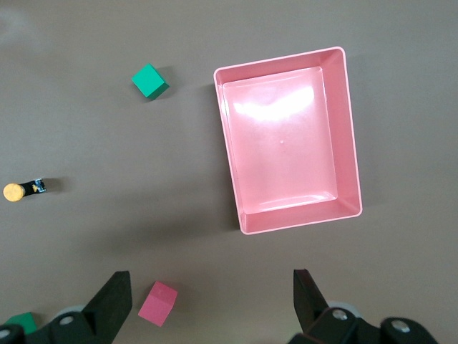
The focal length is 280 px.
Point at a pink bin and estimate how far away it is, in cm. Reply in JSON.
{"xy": [285, 109], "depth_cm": 60.5}
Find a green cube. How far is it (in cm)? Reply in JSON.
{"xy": [148, 80], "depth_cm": 55.7}
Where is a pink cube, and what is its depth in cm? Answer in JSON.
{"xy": [156, 308], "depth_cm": 61.9}
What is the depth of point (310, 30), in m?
0.579
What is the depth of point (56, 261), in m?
0.669
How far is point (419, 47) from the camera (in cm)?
58.0
